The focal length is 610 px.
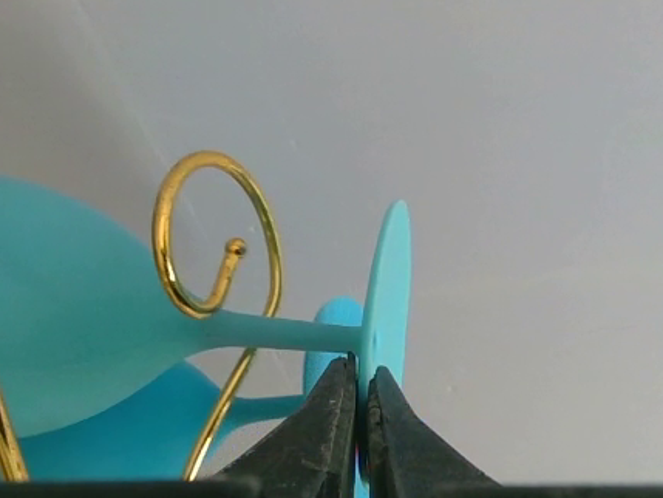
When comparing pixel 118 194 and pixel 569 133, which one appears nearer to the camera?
pixel 569 133

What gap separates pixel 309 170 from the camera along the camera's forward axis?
29.6 centimetres

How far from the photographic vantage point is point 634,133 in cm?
25.1

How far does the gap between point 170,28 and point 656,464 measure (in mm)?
382

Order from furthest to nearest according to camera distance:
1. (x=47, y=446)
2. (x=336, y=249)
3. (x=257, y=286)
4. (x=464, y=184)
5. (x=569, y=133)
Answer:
(x=257, y=286)
(x=336, y=249)
(x=464, y=184)
(x=569, y=133)
(x=47, y=446)

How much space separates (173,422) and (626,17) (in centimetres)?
22.8

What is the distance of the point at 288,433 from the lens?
9.6cm

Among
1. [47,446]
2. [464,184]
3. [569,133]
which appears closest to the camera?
[47,446]

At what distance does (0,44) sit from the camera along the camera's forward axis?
29.0 centimetres

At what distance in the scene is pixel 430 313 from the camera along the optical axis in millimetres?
336

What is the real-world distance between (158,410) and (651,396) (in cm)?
27.9

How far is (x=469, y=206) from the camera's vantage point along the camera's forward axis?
11.41 inches

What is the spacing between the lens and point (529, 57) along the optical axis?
0.242 m

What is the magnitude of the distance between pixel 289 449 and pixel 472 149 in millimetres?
208

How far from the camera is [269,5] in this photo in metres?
0.253

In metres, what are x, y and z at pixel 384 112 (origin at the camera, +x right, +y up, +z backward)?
(0.023, 0.059, -0.270)

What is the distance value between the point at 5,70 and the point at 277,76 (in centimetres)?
13.2

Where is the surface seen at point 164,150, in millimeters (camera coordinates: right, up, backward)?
(-81, 47, -307)

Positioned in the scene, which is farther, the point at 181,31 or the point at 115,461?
the point at 181,31

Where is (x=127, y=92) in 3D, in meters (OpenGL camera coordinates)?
(-0.094, 0.072, -0.291)

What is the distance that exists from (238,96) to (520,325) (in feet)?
0.619

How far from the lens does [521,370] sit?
348mm

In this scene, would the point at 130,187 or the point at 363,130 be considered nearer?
the point at 363,130
